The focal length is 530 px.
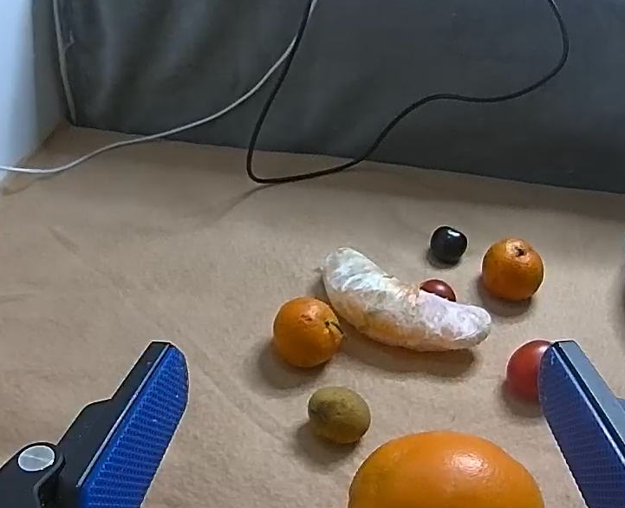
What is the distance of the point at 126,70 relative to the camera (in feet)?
1.39

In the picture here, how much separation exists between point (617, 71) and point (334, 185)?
0.828 feet

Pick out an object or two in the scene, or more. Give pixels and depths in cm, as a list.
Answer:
- dark plum (448, 243): 34.9 cm
- grey blanket-covered ledge (460, 45): 37.5 cm
- peeled pomelo segment (404, 303): 29.3 cm
- small brown fruit (338, 413): 23.9 cm

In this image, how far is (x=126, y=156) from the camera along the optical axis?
43.3 centimetres

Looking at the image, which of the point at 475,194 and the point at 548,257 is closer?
the point at 548,257

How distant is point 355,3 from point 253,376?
0.27 meters

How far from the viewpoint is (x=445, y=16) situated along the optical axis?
0.36 meters

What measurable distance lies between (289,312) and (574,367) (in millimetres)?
195

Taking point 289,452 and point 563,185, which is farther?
point 563,185

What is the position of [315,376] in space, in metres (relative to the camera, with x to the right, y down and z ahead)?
(0.001, 0.066, 0.282)

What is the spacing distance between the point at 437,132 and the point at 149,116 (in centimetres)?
25.2

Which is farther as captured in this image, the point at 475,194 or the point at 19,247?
the point at 475,194

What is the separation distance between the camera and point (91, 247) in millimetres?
344

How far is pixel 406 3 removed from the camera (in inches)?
14.26

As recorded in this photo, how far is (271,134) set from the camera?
0.45m

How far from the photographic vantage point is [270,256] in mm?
351

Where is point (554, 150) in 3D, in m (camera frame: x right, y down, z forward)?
(0.207, -0.087, 0.419)

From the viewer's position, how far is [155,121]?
45.5 centimetres
